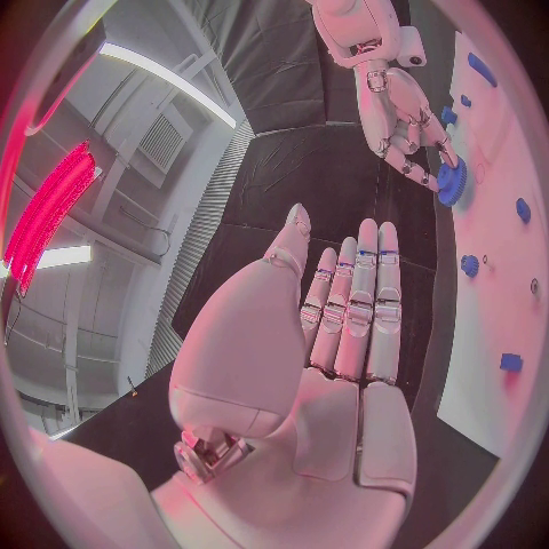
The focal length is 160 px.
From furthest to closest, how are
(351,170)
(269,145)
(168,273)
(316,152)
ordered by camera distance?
1. (168,273)
2. (269,145)
3. (316,152)
4. (351,170)

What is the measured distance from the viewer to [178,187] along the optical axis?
1.496 metres

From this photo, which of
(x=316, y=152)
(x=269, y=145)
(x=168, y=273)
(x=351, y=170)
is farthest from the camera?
(x=168, y=273)

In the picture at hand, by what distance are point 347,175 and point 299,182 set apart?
0.975 ft

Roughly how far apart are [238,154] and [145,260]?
131.9 cm

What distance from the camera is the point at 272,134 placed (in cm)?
115.6

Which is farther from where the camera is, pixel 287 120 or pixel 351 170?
pixel 287 120

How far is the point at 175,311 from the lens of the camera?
44.57 inches

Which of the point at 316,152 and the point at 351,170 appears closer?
the point at 351,170

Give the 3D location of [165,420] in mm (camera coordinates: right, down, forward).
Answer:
(-533, 547, 501)

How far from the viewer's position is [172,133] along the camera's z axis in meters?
1.290

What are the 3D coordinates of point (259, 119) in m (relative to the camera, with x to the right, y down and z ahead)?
(-0.161, -1.119, 1.100)

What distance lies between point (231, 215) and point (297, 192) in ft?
1.689

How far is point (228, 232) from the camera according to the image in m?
1.058

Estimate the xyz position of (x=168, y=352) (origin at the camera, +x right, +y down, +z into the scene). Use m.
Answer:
(-0.907, 0.508, 1.051)

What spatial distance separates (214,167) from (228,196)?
63.6 cm

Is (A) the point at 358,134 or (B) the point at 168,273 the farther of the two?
(B) the point at 168,273

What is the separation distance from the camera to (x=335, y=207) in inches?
29.87

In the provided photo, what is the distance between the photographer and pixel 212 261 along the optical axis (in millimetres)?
1039

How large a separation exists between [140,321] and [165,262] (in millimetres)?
603

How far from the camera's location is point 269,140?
45.33 inches

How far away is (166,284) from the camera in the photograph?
1310 mm

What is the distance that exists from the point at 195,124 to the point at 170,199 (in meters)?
0.986
